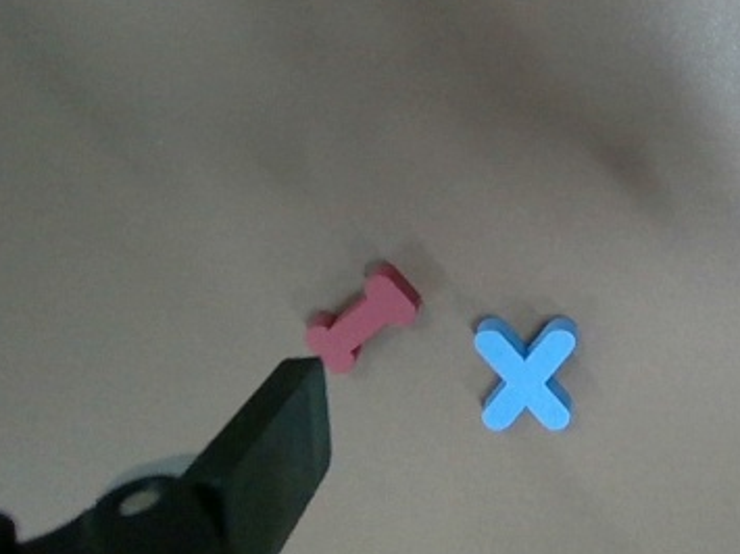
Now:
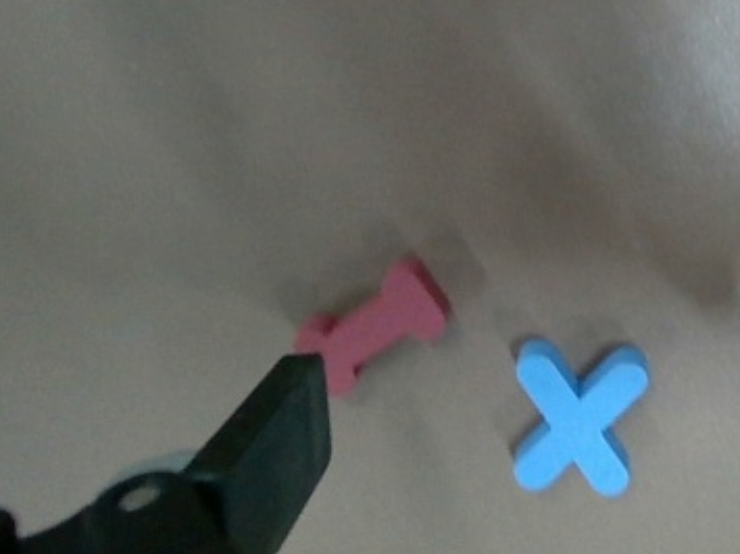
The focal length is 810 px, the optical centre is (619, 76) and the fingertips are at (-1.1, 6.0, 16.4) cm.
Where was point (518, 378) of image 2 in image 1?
[476, 348]
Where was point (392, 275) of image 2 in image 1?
[373, 280]
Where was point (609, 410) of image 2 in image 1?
[550, 367]
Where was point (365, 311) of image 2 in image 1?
[354, 309]
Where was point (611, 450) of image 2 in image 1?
[555, 396]
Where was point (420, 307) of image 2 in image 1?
[396, 302]
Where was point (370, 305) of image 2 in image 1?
[357, 304]
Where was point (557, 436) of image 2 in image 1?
[512, 389]
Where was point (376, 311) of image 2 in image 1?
[362, 308]
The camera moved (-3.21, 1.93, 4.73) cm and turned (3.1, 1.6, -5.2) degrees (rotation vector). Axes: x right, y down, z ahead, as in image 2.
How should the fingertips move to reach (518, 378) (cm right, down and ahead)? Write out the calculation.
In image 1: (476, 348)
Lens distortion: small
Corrected for the turn = (476, 348) rotated by (-3.1, -1.6, 5.2) degrees = (423, 384)
Parallax in x = 423 - 518 = -95 px
Pixels from centre = 423 - 619 = -196 px
Depth = (focal length × move right - pixels from centre × move ahead) / parallax = (810 × (-3.21) - (-196) × 4.73) / (-95) = (-2600.1 - (-927.08)) / (-95) = -1673.02 / (-95) = 17.6 cm
Right of the camera = (x - centre x) × depth / focal length = (518 - 619) × 17.6 / 810 = -2.2 cm
Down from the camera = (y - centre y) × depth / focal length = (378 - 76) × 17.6 / 810 = 6.6 cm
Offset = (right, down, depth) - fingertips = (-2.2, 6.6, 17.6) - (-1.1, 6.0, 16.4) = (-1.1, 0.6, 1.2) cm
Between the fingers? maybe
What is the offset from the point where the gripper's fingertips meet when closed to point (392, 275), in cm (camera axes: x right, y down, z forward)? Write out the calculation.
In image 1: (373, 280)
Lens distortion: small
Corrected for the turn = (373, 280) rotated by (-3.1, -1.6, 5.2) degrees = (324, 304)
Parallax in x = 324 - 392 = -68 px
Pixels from centre = 324 - 619 = -295 px
Depth = (focal length × move right - pixels from centre × move ahead) / parallax = (810 × (-3.21) - (-295) × 4.73) / (-68) = (-2600.1 - (-1395.35)) / (-68) = -1204.75 / (-68) = 17.7 cm
Right of the camera = (x - centre x) × depth / focal length = (392 - 619) × 17.7 / 810 = -5.0 cm
Down from the camera = (y - centre y) × depth / focal length = (275 - 76) × 17.7 / 810 = 4.3 cm
Offset = (right, down, depth) - fingertips = (-5.0, 4.3, 17.7) - (-1.1, 6.0, 16.4) = (-3.9, -1.7, 1.3) cm
Between the fingers? maybe
